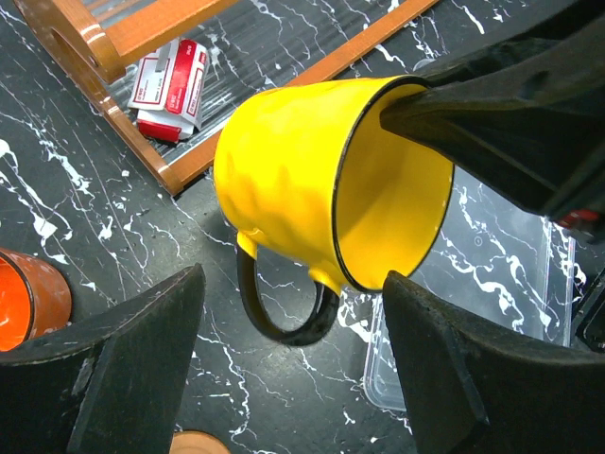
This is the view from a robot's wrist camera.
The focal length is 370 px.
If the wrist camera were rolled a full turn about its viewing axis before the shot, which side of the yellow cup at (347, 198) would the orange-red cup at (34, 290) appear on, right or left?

Left.

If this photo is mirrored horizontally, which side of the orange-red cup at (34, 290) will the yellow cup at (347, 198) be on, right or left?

Left.

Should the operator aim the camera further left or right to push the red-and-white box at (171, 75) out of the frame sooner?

Right.

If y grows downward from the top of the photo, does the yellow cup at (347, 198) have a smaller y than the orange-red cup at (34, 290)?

Yes.

